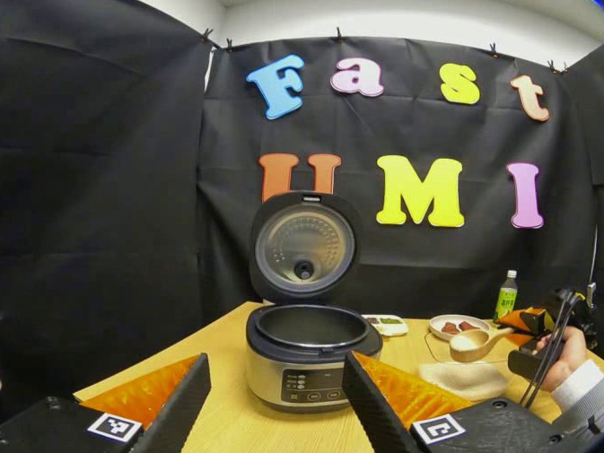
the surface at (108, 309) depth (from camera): 740 mm.
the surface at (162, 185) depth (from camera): 949 mm.
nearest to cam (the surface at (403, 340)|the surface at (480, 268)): The surface at (403, 340).
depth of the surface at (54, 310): 562 mm.
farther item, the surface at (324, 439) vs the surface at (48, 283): The surface at (48, 283).
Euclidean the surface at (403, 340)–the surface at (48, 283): 1032 mm.
